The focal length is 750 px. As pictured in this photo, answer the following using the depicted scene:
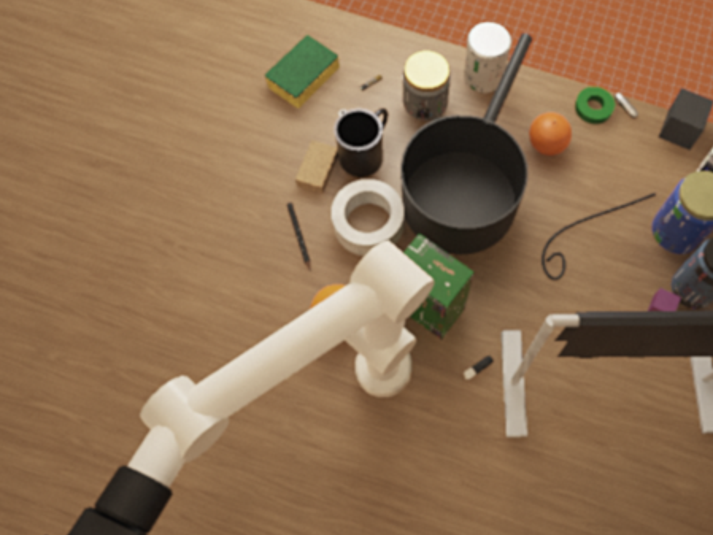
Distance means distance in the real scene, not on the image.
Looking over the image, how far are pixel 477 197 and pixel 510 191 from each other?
5.9cm

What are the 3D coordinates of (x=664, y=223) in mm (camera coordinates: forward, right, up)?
(1145, 494, 71)

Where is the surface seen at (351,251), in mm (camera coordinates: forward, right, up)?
(1225, -5, 27)

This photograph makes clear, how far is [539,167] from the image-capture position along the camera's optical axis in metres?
1.26

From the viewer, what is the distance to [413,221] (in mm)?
1187

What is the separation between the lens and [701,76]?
238.9cm

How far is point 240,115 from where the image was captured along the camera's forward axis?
1.33 metres

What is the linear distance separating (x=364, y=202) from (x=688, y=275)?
533 mm

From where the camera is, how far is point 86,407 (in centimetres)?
116.6

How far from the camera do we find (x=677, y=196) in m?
1.09

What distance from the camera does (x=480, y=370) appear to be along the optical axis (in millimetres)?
1133

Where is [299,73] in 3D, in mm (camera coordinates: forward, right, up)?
(1313, -97, 339)

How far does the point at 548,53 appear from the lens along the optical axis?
2455 millimetres

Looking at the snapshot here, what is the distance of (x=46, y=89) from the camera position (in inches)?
54.01
